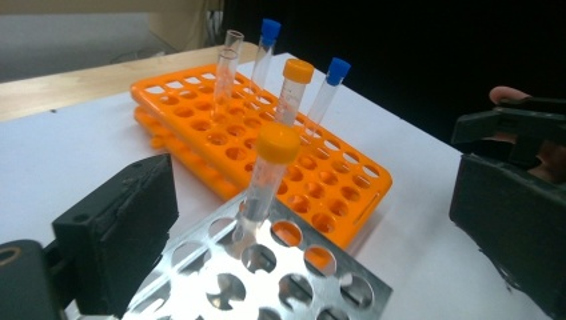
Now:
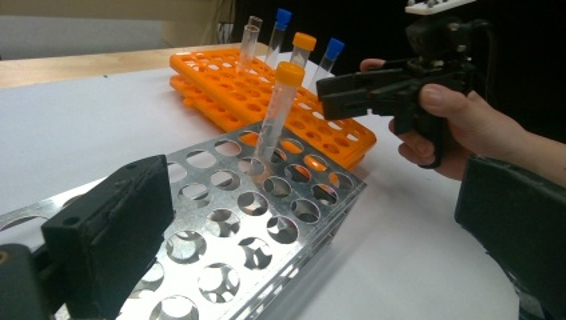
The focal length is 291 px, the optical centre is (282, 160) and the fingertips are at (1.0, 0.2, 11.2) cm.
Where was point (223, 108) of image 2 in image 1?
[198, 154]
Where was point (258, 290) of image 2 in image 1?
out of view
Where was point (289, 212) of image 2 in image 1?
out of view
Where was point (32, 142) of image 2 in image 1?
out of view
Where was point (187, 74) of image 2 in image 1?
[152, 109]
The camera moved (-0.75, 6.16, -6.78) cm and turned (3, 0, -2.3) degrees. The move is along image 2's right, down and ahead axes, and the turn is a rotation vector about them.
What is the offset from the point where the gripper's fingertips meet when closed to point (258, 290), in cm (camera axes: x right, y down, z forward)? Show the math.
In image 1: out of view, so can't triangulate
Depth: about 13.4 cm
Right of the camera = (x - centre x) * depth / focal length = (258 - 282) * 13.4 / 291 = -1.1 cm
Down from the camera = (y - centre y) * depth / focal length = (290 - 160) * 13.4 / 291 = 6.0 cm
Offset = (right, down, depth) - fingertips = (-1.1, 6.0, 13.4) - (1.0, 0.2, 11.2) = (-2.1, 5.8, 2.2) cm
If I closed now, would that point be between the fingertips? no
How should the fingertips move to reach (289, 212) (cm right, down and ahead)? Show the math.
In image 1: out of view, so can't triangulate
Depth: about 17.4 cm
Right of the camera = (x - centre x) * depth / focal length = (289 - 282) * 17.4 / 291 = 0.4 cm
Down from the camera = (y - centre y) * depth / focal length = (212 - 160) * 17.4 / 291 = 3.1 cm
Offset = (right, down, depth) - fingertips = (0.4, 3.1, 17.4) - (1.0, 0.2, 11.2) = (-0.6, 2.9, 6.2) cm
If I closed now, would that point be between the fingertips? no
